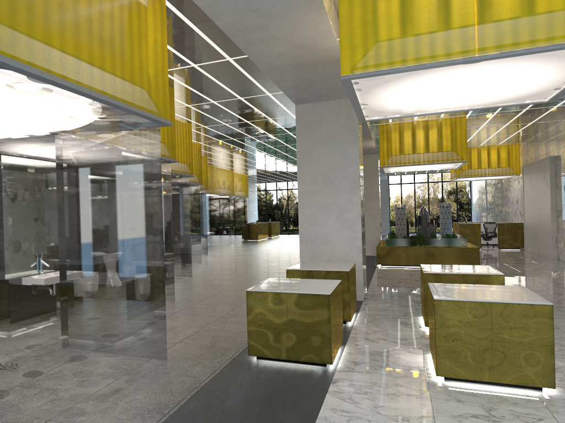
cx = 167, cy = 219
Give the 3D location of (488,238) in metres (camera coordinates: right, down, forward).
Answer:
(18.95, 1.16, 27.90)

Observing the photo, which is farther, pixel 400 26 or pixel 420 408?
pixel 400 26

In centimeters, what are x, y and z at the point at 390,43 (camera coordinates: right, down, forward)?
(285, -223, 600)

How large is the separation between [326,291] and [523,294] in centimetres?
255

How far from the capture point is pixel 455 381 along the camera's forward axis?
6.37 meters

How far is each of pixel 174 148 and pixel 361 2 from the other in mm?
7256

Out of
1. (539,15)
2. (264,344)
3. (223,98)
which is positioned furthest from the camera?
(223,98)

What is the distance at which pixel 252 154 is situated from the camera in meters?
27.8

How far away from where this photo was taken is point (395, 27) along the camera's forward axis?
5975 mm

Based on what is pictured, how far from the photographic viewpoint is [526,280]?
49.7 feet

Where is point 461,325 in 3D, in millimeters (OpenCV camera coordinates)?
(3875, 1419, 6226)

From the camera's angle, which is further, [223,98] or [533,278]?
[533,278]

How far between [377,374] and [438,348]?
0.91 meters

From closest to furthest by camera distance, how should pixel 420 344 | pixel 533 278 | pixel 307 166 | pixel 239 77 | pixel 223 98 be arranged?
pixel 420 344
pixel 239 77
pixel 307 166
pixel 223 98
pixel 533 278

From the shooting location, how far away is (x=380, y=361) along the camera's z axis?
290 inches

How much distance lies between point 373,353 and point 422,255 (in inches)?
520

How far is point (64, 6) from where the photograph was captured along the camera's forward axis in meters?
5.34

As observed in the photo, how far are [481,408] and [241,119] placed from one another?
13.4 m

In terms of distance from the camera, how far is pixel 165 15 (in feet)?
25.2

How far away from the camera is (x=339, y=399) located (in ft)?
19.4

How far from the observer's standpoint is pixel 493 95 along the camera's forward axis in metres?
7.50

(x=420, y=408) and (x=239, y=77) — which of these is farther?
(x=239, y=77)

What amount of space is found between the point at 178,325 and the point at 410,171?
16368 millimetres
